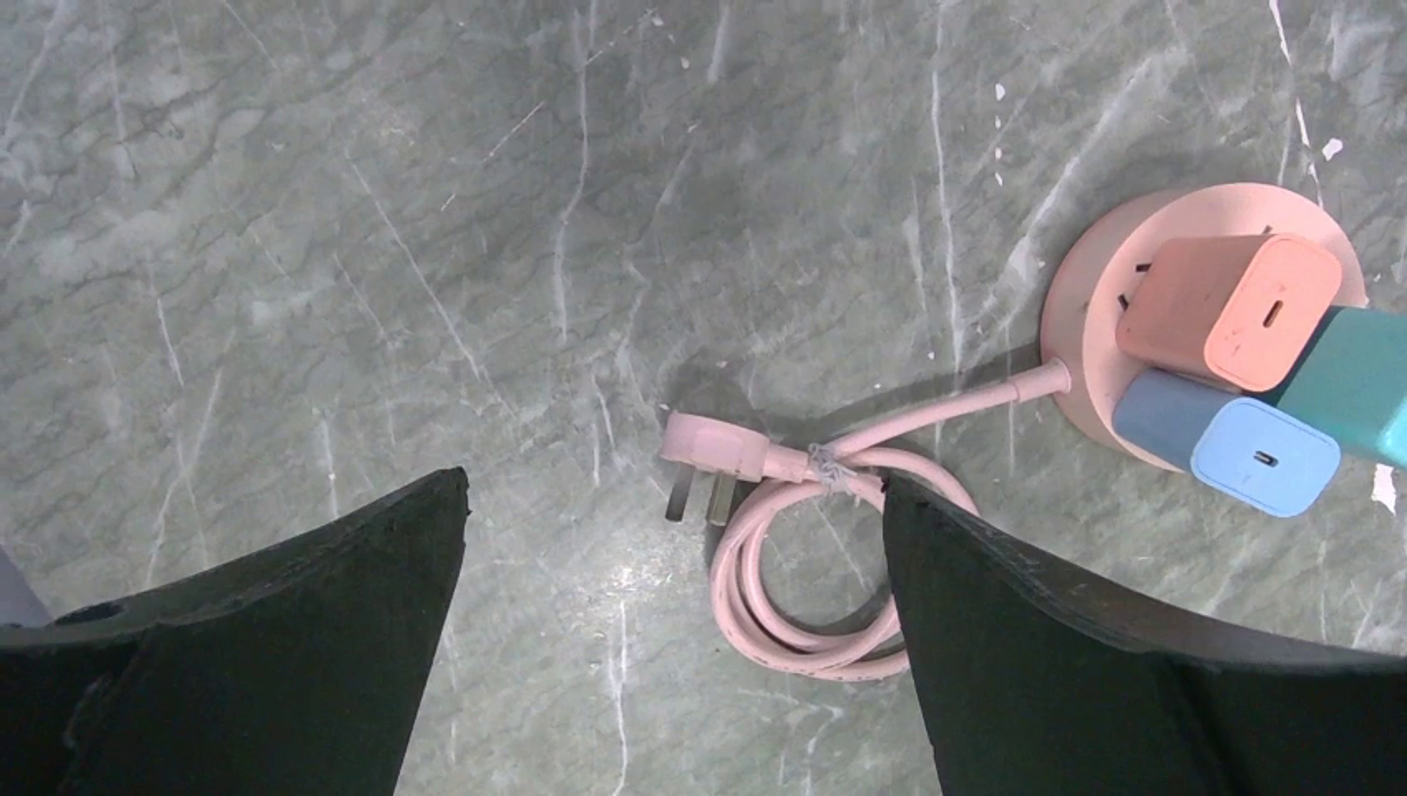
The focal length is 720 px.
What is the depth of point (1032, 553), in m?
0.100
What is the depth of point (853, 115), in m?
0.251
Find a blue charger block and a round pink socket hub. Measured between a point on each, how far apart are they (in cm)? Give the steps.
Blue charger block: pixel (1213, 431), depth ≈ 20.5 cm
Round pink socket hub: pixel (1243, 208), depth ≈ 23.5 cm
Gap in the image plane ≈ 8.0 cm
Depth gap = 23.5 - 20.5 = 3.0 cm
Distance = √(gap in the image plane² + depth gap²) = √(8.0² + 3.0²) = 8.5 cm
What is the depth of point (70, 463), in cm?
26.1
